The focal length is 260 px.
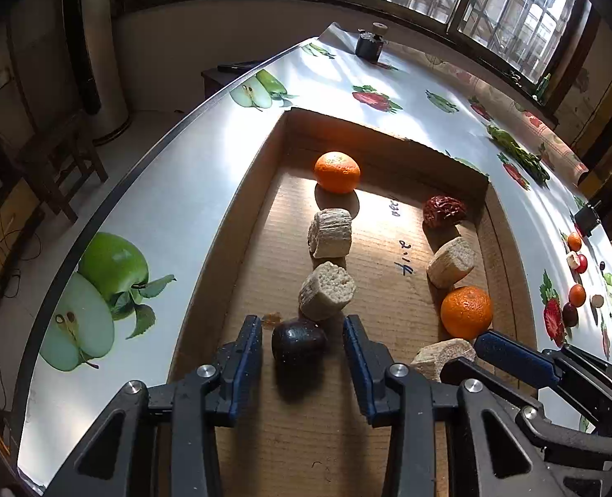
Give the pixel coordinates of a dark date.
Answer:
(569,313)

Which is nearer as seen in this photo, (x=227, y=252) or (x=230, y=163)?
(x=227, y=252)

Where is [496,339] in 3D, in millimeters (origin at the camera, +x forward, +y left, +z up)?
(104, -104, -49)

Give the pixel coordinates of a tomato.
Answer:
[582,263]

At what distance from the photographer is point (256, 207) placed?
0.16m

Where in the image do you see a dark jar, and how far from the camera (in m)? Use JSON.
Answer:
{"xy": [369, 44], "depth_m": 0.407}

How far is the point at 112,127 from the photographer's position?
3.903ft

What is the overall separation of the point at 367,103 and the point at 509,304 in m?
0.29

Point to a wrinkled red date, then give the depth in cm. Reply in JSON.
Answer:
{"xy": [444, 211], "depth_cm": 16.9}

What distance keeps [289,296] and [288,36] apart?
4.321 ft

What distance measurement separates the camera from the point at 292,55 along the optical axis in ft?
1.02

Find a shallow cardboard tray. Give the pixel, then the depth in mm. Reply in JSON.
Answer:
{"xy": [246, 208], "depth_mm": 145}

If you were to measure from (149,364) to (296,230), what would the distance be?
0.397 ft

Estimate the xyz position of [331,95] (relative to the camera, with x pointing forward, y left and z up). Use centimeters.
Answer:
(29.0, -3.3, 20.0)

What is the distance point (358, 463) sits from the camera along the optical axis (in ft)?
0.32

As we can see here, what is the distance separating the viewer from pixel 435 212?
171mm

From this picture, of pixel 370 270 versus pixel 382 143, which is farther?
pixel 382 143

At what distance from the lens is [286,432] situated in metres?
0.10

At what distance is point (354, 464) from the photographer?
3.80 inches

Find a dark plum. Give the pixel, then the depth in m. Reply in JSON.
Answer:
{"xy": [299, 343], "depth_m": 0.106}

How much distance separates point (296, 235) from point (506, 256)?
172 mm

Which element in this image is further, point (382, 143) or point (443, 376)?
point (382, 143)

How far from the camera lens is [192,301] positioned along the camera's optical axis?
0.315 feet
